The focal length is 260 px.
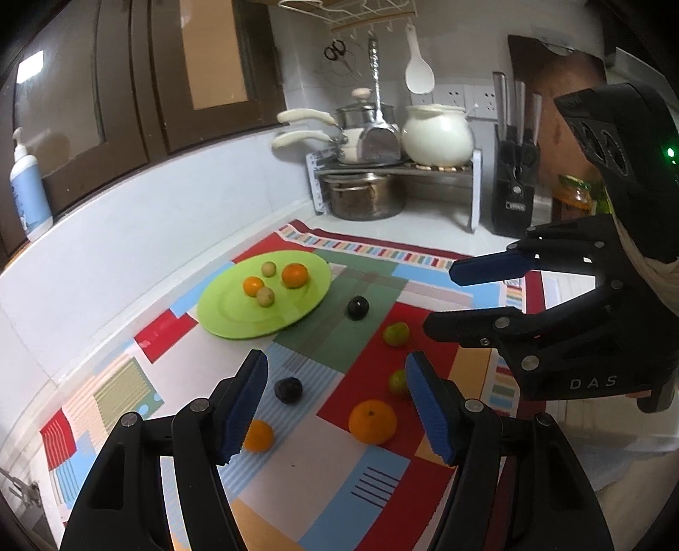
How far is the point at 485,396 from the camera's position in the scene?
207 mm

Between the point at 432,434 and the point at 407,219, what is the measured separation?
55.7 centimetres

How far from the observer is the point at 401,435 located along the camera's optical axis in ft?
0.64

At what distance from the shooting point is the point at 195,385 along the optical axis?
26.8 cm

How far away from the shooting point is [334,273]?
426 mm

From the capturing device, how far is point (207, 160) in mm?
398

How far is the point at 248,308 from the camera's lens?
374 mm

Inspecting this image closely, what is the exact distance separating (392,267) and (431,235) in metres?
0.15

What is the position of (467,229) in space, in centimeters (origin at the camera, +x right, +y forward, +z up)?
(28.0, 49.7, 12.3)

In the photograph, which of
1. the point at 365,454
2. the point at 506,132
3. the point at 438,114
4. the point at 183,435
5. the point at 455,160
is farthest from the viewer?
the point at 455,160

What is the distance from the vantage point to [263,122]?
0.54m

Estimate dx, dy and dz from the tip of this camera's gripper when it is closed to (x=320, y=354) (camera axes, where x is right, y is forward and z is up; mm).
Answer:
(-18, 159, -42)

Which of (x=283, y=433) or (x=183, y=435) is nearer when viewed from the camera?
(x=183, y=435)

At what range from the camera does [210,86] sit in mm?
395

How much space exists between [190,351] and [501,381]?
15.29 inches

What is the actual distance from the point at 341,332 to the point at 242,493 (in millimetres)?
214

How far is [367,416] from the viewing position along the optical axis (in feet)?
0.61

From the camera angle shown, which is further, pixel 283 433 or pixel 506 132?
pixel 506 132

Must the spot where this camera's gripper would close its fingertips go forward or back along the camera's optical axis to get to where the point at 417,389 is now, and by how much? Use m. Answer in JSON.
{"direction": "back", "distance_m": 0.036}

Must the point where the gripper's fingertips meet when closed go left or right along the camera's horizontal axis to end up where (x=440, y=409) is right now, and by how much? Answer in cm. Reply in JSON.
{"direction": "right", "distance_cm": 3.4}

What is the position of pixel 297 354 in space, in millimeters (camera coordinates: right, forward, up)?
(-46, 295, -78)

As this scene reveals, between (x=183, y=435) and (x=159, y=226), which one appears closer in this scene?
(x=183, y=435)

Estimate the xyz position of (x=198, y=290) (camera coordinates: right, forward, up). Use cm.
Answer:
(-24.7, 42.1, -0.6)

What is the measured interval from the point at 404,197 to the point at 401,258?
0.804 feet

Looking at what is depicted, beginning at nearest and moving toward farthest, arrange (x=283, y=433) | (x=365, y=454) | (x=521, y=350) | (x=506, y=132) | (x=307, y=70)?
(x=521, y=350)
(x=365, y=454)
(x=283, y=433)
(x=506, y=132)
(x=307, y=70)

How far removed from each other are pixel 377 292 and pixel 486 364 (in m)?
0.18

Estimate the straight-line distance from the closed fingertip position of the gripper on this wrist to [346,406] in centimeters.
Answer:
12.8
